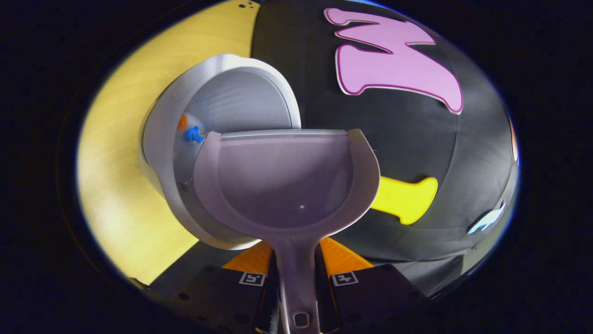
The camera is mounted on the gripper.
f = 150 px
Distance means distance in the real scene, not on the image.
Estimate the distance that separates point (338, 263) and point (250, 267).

About 0.062 m

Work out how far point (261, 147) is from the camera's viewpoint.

About 0.185 m

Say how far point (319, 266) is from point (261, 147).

About 0.162 m

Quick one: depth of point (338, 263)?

About 0.083 m

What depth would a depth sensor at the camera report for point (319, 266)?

About 0.083 m

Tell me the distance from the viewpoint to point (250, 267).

About 0.079 m

